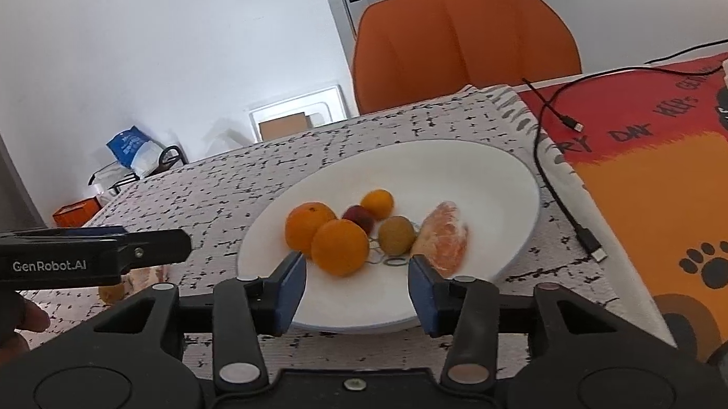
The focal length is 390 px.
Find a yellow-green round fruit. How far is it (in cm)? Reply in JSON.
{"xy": [397, 234], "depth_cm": 25.1}
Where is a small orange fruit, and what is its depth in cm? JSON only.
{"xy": [339, 243], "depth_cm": 24.0}
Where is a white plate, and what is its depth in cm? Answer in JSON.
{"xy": [496, 192], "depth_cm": 26.0}
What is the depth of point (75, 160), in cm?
206.0
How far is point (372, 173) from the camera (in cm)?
33.4
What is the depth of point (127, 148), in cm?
178.5
